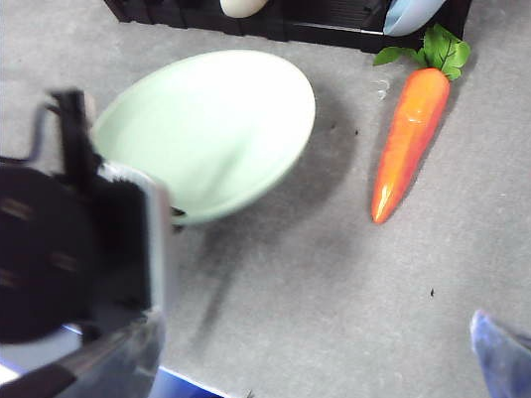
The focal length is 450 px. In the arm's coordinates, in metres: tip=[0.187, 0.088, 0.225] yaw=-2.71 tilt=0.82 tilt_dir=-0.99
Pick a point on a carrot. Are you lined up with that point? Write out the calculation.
Carrot: at (446, 54)
Going straight down, the gripper lands at: (366, 396)
Gap right in the image ≈ 0.082 m
Gap up in the image ≈ 0.277 m
Image right, in the arm's axes = (cos(yaw), sin(yaw)) = (cos(-2.71), sin(-2.71)) = (-0.908, -0.418)
Image up, in the arm's axes = (-sin(yaw), cos(yaw)) = (0.418, -0.908)
Move = gap right · image right + gap up · image up = 0.082 · (-0.908, -0.418) + 0.277 · (0.418, -0.908) = (0.041, -0.286) m
Goal = tip + move = (0.187, 0.088) + (0.041, -0.286) = (0.228, -0.198) m
Length of the move = √(0.041² + (-0.286)²) = 0.289 m
Lined up (within 0.02 m)? 0.289 ≥ 0.02, so no
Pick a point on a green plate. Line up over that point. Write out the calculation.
Green plate: at (216, 124)
Going straight down, the gripper lands at: (366, 396)
Gap right in the image ≈ -0.123 m
Gap up in the image ≈ 0.227 m
Image right, in the arm's axes = (cos(yaw), sin(yaw)) = (cos(-2.71), sin(-2.71)) = (-0.908, -0.418)
Image up, in the arm's axes = (-sin(yaw), cos(yaw)) = (0.418, -0.908)
Move = gap right · image right + gap up · image up = -0.123 · (-0.908, -0.418) + 0.227 · (0.418, -0.908) = (0.207, -0.155) m
Goal = tip + move = (0.187, 0.088) + (0.207, -0.155) = (0.394, -0.067) m
Length of the move = √(0.207² + (-0.155)²) = 0.259 m
Lined up before moving (within 0.02 m)? 0.259 ≥ 0.02, so no
